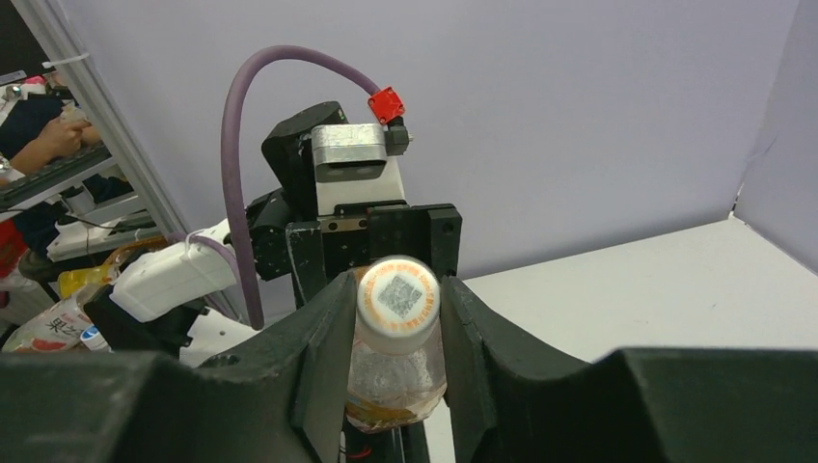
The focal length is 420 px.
I need the distance between the fingertips and the white cap at 398,288.
Answer: 0.011 m
